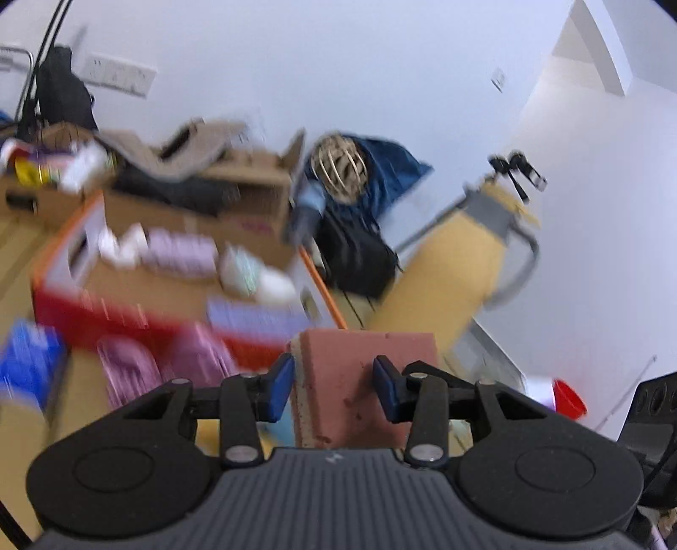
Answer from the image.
[INFO] point 387,105 to point 332,45 depth separation: 18.2 cm
[INFO] 3D distance between point 356,156 and point 108,226: 73.3 cm
[INFO] point 602,259 z-depth: 153.0 cm
[INFO] distance between point 602,259 and point 212,289: 224.6 cm
[INFO] estimated depth of point 471,292: 41.3 cm
[INFO] measured depth of point 212,289: 41.1 cm
